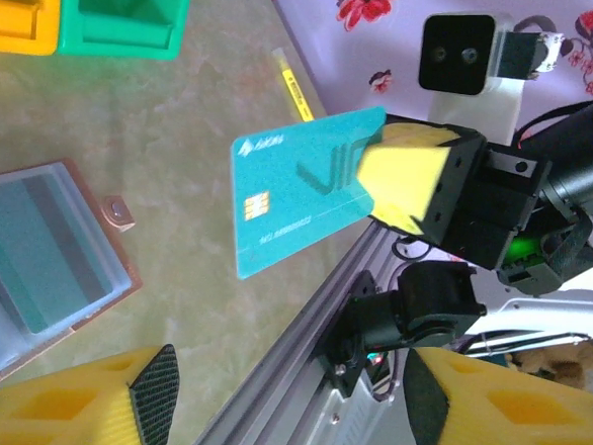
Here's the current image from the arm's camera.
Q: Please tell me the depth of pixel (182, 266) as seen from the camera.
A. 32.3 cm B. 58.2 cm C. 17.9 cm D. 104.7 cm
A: A. 32.3 cm
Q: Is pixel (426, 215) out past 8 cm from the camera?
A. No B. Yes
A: B. Yes
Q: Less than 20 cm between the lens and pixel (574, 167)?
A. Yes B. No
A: B. No
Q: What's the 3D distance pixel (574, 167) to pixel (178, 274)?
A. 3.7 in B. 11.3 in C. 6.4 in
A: B. 11.3 in
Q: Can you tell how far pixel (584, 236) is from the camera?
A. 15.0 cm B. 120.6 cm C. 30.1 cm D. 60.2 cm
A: C. 30.1 cm
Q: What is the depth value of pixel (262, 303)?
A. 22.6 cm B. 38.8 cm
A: B. 38.8 cm
